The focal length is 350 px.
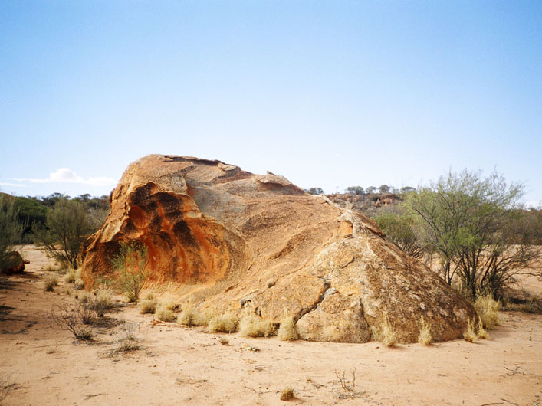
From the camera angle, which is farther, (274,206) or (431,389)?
(274,206)

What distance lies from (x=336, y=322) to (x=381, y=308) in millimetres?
761

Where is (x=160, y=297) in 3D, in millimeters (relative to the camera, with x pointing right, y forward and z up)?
(-2567, 8098, -2207)

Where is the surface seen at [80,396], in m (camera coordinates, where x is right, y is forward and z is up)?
(-1.87, 3.43, -1.90)

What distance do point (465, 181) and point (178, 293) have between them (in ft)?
26.2

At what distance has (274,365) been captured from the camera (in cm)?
441

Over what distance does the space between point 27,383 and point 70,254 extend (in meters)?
12.0

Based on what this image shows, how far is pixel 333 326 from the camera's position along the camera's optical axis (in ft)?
17.9

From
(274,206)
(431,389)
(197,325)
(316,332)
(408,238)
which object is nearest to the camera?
(431,389)

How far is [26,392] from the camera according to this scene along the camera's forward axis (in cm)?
348

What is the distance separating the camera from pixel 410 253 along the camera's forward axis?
13.7 meters

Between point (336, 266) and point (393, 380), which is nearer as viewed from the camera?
point (393, 380)

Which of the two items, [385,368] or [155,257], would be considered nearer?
[385,368]

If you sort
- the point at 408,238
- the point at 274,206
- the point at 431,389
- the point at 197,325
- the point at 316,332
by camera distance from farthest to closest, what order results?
the point at 408,238 > the point at 274,206 > the point at 197,325 > the point at 316,332 > the point at 431,389

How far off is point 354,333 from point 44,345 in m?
4.52

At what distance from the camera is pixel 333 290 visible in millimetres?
5954

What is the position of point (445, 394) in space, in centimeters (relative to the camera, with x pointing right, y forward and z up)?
(183, 362, -203)

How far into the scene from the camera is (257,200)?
8.95 meters

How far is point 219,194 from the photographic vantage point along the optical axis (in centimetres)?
888

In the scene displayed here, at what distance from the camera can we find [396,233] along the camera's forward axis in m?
13.4

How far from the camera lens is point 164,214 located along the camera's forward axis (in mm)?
8616

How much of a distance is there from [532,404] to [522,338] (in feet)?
10.1

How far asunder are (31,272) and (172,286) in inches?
308
